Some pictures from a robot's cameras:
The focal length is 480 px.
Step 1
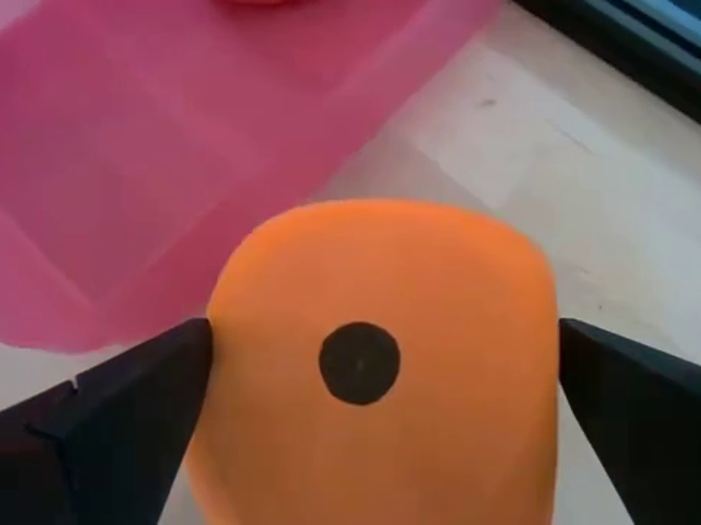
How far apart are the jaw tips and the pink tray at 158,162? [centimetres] about 14 cm
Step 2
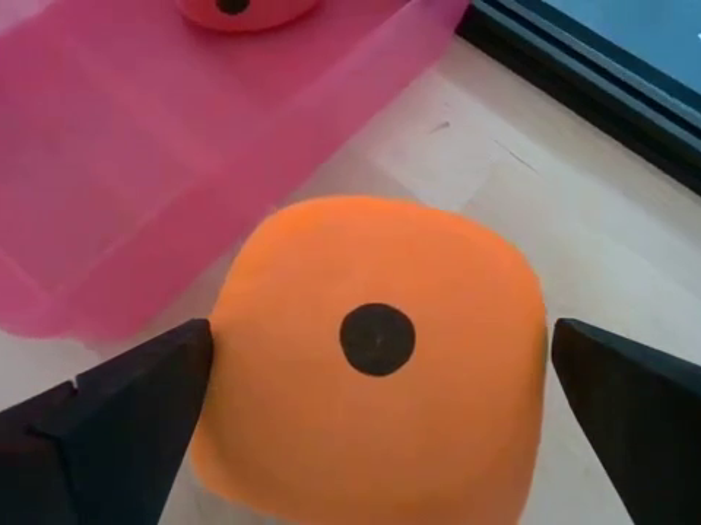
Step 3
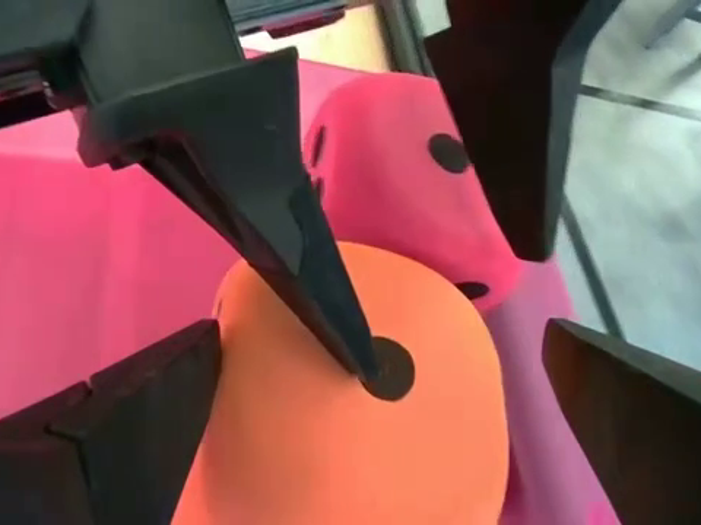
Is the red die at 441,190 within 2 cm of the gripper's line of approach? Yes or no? no
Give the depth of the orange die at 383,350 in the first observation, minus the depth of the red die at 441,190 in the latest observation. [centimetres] -5 cm
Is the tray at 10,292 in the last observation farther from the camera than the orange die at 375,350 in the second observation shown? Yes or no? yes
